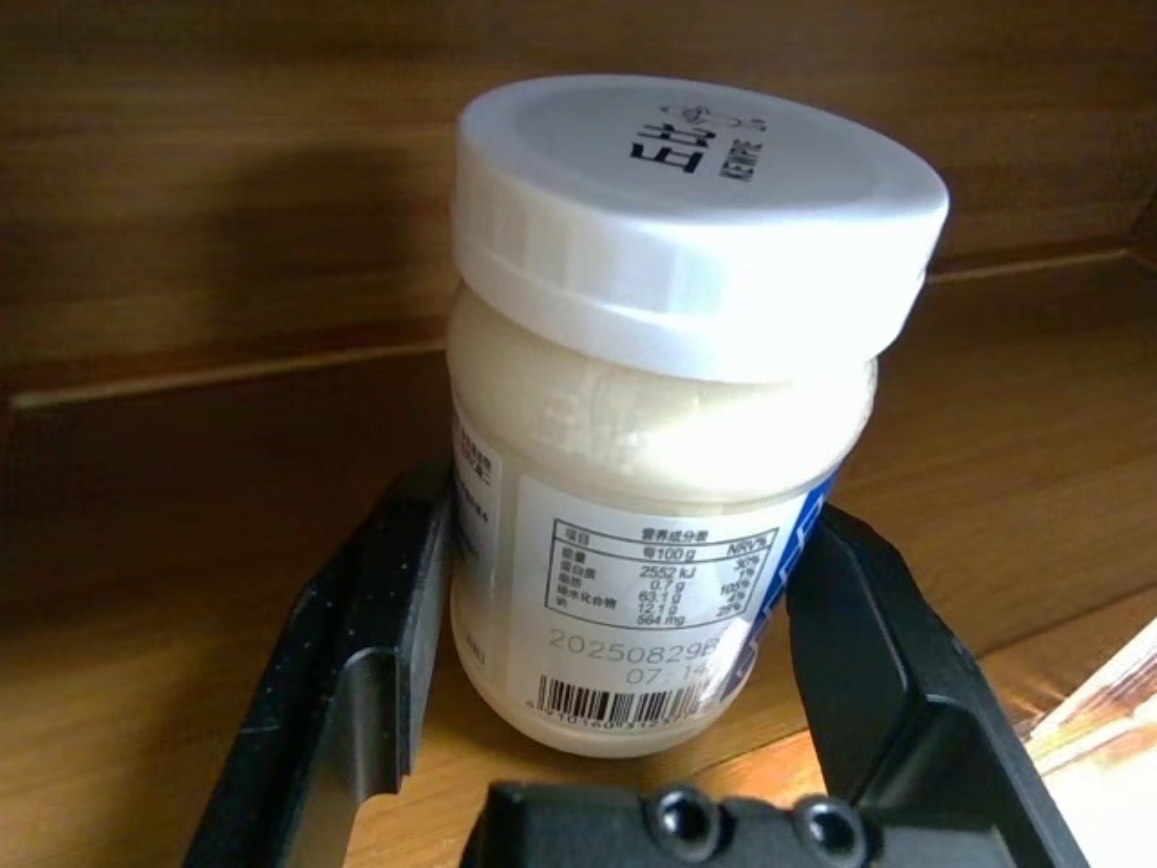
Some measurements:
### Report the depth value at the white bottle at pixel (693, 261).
2.3 inches

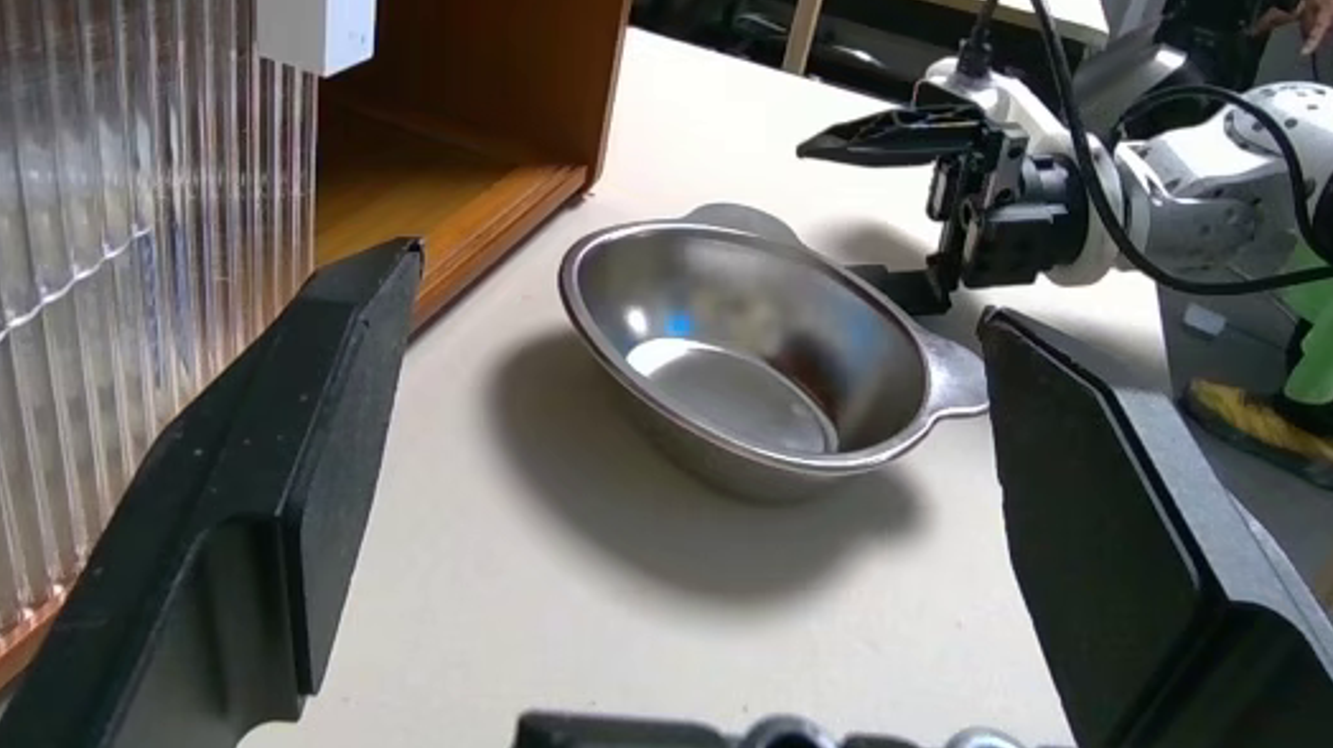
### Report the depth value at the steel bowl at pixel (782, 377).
15.6 inches

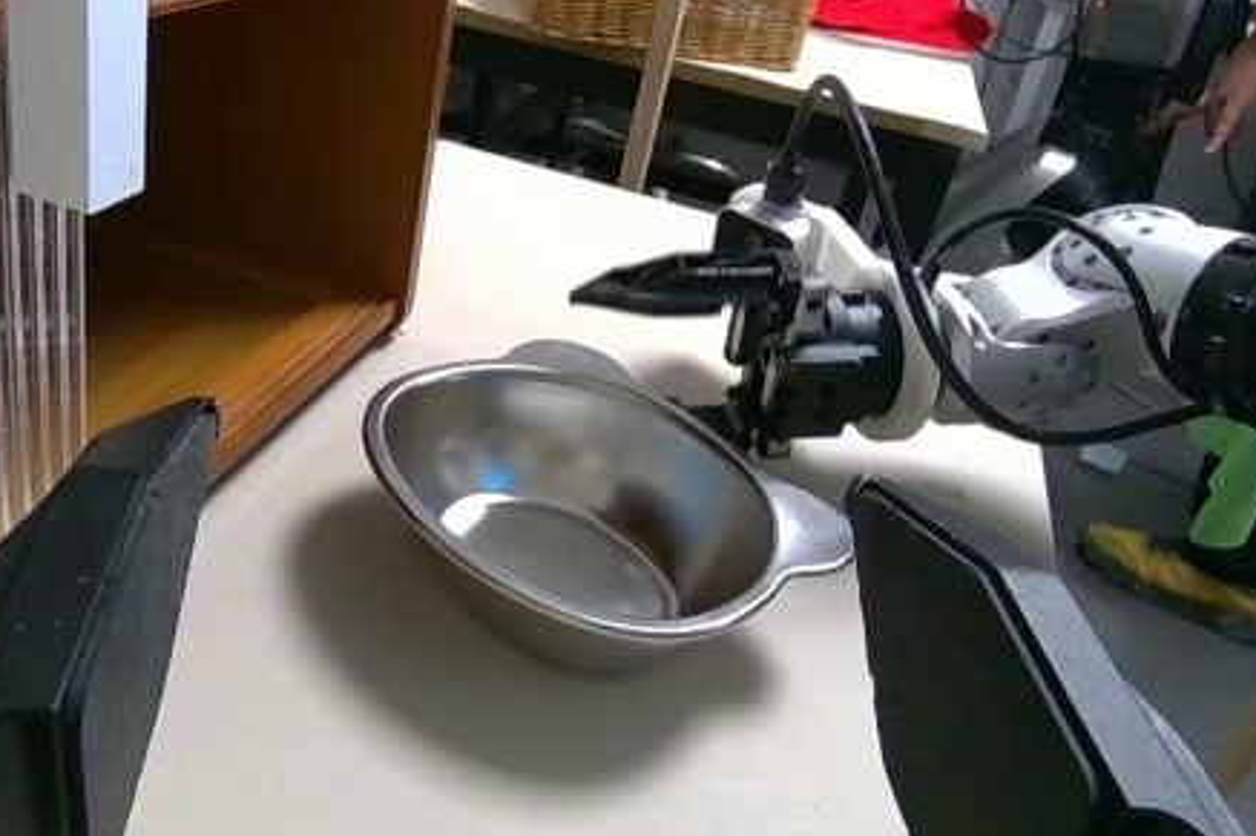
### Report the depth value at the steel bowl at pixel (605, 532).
15.7 inches

